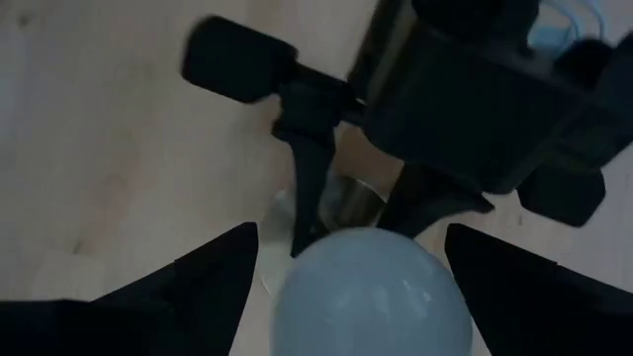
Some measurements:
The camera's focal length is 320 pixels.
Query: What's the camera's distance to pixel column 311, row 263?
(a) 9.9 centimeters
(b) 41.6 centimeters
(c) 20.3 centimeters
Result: a
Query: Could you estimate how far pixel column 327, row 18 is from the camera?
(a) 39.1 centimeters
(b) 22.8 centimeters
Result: b
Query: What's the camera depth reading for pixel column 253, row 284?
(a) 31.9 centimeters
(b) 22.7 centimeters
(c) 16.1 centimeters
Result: b
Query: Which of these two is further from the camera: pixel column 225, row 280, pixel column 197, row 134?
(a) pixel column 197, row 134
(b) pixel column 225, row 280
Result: a
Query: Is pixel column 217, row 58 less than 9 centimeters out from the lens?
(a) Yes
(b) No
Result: b
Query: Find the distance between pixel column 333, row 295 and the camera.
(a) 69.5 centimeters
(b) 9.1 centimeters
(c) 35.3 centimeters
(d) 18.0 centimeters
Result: b
